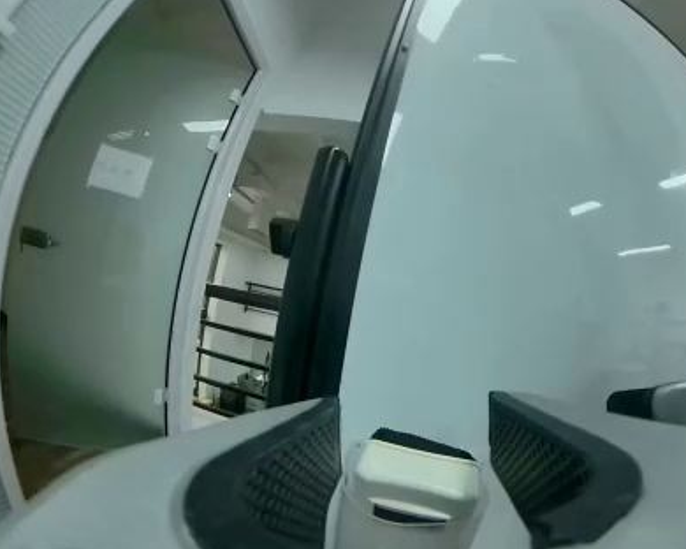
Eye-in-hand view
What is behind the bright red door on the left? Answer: The door on the left isn't bright red; it's a frosted, greenish-grey panel with a pale frame.
Of the point at (581, 99) and the eraser near (410, 479), which lies nearer to the camera? Answer: The eraser near (410, 479) is closest.
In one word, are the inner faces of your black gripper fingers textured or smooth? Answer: Textured
Depth reading at the point at (493, 199) (millimetres)? Answer: Approximately 157 millimetres.
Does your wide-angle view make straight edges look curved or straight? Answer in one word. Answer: Curved
Length of the straight line joining the point at (532, 365) and the eraser near (410, 479) (millimetres)? Answer: approx 122 millimetres
